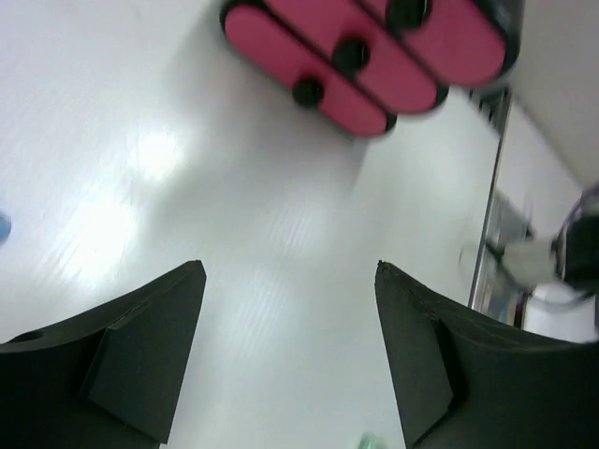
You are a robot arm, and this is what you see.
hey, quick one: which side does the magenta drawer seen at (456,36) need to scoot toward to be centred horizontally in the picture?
Left.
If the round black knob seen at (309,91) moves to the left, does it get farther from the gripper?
No.
